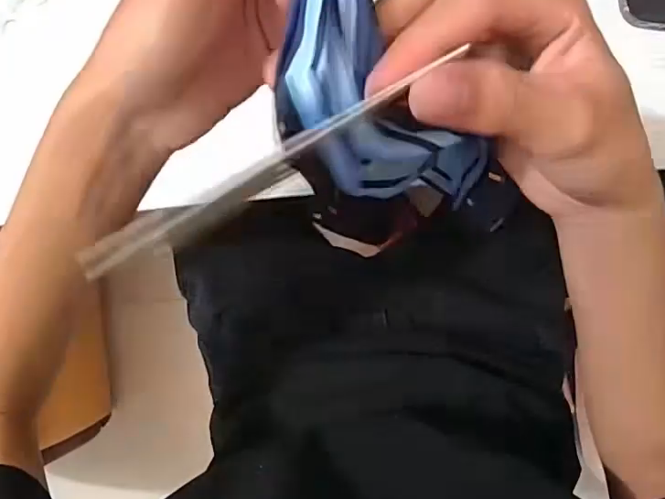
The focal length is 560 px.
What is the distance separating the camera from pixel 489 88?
0.155 meters

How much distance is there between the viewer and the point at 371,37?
161 mm

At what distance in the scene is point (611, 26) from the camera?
347 millimetres

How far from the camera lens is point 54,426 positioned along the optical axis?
1124 mm
